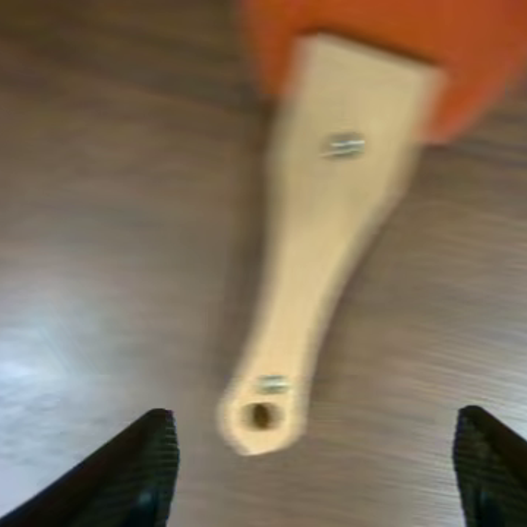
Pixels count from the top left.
### In the tool frame, what's the up/down move from the current aim to the orange scraper? I need it in meters. Number only. Use signs: + is up.
0.063

